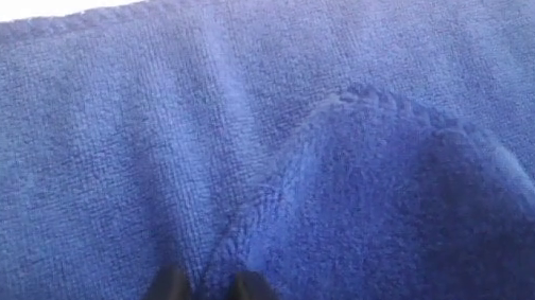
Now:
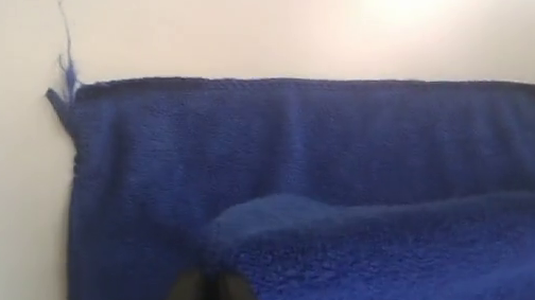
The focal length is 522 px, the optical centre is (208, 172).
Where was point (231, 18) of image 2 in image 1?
out of view
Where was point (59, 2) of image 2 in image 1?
out of view
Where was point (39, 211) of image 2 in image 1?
out of view
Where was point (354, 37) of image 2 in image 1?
out of view
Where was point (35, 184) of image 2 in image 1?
out of view
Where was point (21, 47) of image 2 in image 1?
out of view
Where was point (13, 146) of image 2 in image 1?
out of view
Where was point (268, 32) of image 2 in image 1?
out of view
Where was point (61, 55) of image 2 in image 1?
out of view
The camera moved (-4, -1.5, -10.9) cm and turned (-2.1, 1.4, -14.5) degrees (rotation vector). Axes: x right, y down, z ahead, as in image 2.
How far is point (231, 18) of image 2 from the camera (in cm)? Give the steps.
In image 1: out of view, so can't triangulate
Depth ≈ 26.2 cm
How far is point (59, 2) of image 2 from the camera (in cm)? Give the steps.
In image 1: out of view, so can't triangulate
Depth ≈ 24.4 cm
